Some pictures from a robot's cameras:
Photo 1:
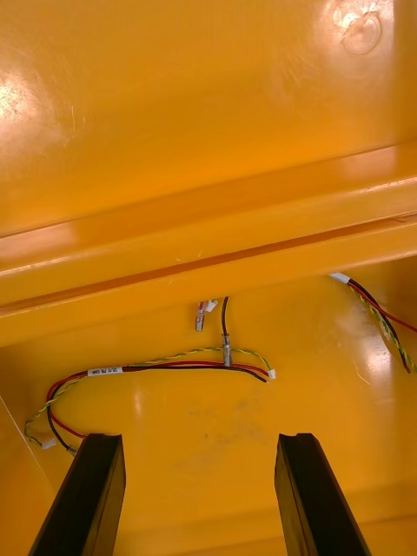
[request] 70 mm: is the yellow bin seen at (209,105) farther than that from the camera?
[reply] Yes.
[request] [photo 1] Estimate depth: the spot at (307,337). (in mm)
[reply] 226 mm from the camera.
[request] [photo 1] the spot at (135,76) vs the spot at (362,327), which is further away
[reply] The spot at (362,327).
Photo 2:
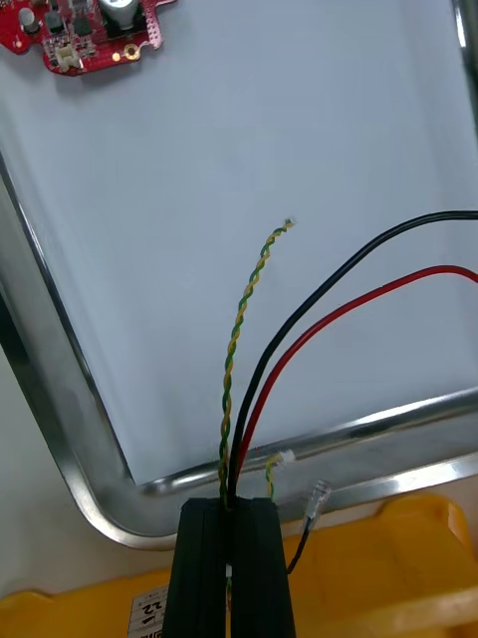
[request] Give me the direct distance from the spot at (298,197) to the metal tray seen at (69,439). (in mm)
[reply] 157 mm or so.
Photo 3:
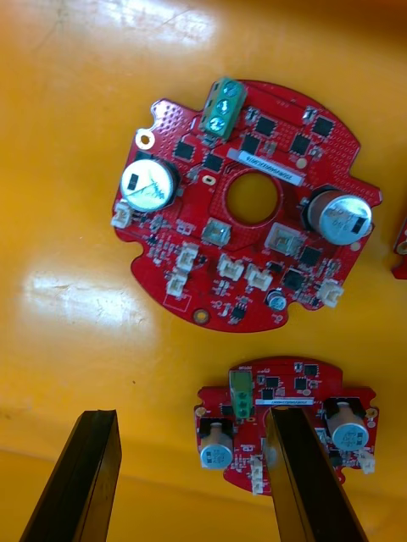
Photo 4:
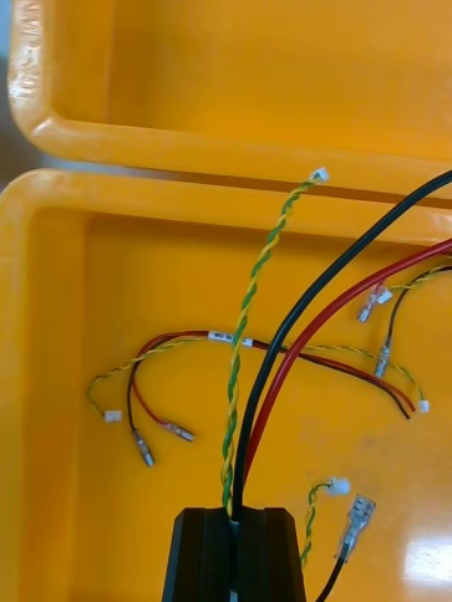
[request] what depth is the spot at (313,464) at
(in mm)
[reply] About 278 mm.
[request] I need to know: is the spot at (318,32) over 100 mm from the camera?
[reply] Yes.
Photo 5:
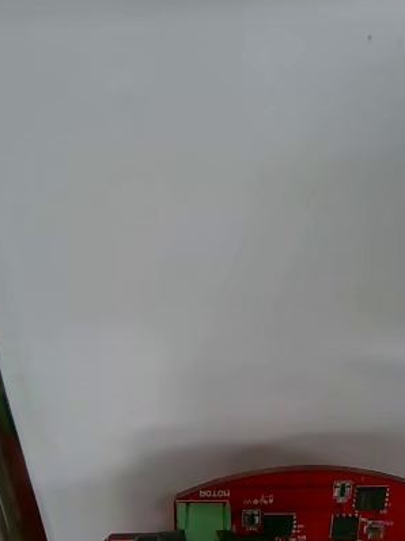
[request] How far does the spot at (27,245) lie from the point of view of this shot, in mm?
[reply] Around 107 mm.
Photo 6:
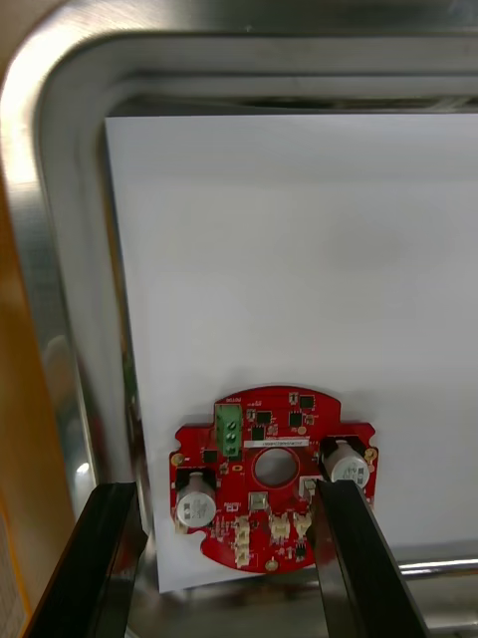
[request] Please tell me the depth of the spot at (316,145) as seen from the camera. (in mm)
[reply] 134 mm from the camera.
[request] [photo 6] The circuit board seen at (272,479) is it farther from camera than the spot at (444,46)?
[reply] Yes.
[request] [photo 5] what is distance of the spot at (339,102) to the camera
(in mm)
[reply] Estimated at 101 mm.
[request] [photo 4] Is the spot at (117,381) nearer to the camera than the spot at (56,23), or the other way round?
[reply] The spot at (56,23) is closer to the camera.
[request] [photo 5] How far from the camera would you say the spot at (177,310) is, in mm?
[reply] Roughly 111 mm.
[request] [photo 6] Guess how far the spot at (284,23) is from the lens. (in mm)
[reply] About 96 mm from the camera.
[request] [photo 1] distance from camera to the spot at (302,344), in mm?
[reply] Its depth is about 228 mm.
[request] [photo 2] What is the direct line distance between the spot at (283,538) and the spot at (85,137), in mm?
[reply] Estimated: 234 mm.
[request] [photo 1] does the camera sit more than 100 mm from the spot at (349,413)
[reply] Yes.
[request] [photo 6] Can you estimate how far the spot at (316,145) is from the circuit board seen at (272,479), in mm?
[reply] My estimate is 137 mm.
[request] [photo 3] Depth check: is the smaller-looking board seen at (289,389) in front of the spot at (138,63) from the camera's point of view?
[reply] No.
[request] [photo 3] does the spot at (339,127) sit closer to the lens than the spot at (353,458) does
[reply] Yes.
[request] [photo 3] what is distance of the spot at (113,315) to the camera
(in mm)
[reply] I'd say 156 mm.
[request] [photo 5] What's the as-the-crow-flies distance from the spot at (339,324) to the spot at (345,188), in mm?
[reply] About 28 mm.
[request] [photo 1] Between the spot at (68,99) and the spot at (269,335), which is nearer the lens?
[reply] The spot at (68,99) is closest.
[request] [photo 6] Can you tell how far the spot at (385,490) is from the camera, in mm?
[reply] Approximately 187 mm.
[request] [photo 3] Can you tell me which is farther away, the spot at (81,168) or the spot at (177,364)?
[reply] The spot at (177,364) is further away.
